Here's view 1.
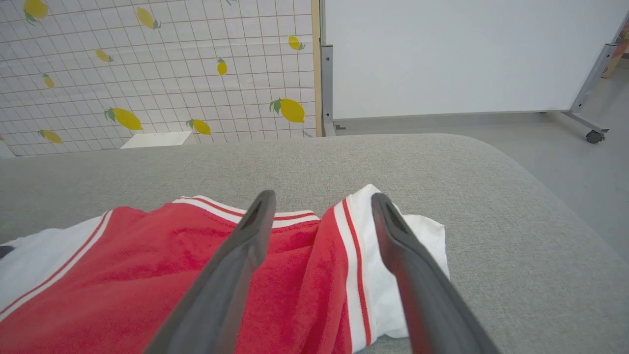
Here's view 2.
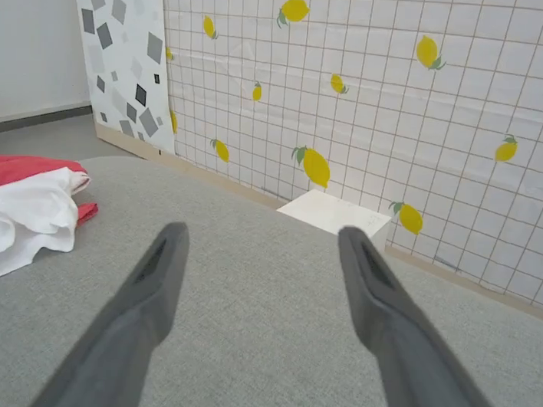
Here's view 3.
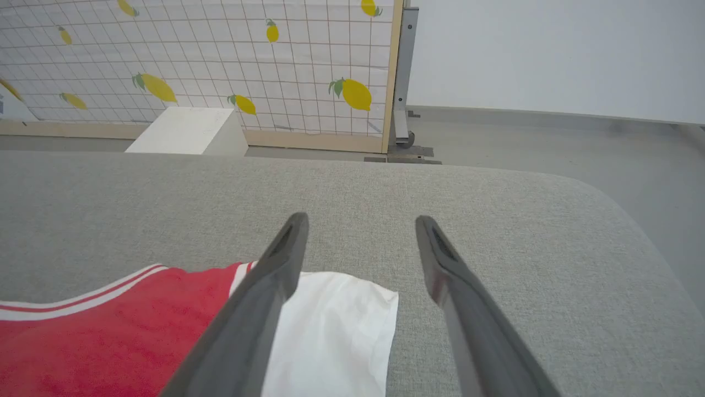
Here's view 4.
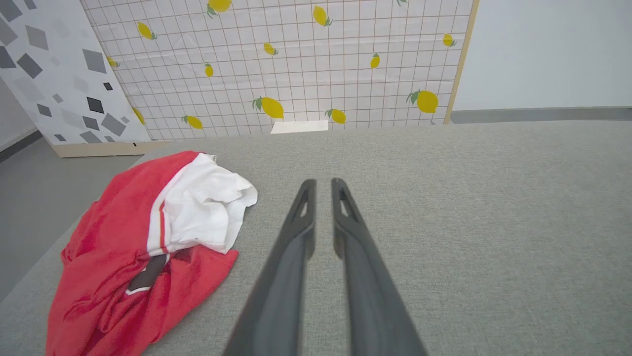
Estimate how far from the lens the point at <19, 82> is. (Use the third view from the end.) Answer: 1662 mm.
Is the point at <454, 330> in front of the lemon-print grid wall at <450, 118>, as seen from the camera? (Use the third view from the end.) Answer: Yes.
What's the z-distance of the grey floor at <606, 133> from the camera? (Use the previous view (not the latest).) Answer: 956 mm.
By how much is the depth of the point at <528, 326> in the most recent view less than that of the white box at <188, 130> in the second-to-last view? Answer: 574 mm.
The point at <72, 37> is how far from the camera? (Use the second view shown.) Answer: 1762 mm.
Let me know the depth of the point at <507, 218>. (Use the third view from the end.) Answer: 736 mm.
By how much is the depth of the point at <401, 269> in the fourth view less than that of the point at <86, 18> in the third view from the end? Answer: 1137 mm.
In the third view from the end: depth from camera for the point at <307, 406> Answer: 220 mm.
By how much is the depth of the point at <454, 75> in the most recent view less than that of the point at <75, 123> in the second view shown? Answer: 985 mm.
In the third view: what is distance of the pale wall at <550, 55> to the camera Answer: 785 mm.
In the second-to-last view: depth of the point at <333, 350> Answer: 182 mm.
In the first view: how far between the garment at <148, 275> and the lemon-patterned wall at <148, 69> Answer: 790 mm.
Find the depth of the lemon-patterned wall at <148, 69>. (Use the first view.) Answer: 738 mm.
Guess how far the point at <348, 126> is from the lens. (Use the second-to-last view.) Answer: 822 mm.
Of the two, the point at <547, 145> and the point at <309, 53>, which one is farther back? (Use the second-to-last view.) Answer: The point at <547, 145>.
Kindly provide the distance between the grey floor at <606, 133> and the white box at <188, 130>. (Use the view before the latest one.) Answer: 1404 mm.
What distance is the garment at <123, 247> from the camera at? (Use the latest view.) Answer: 199 mm.
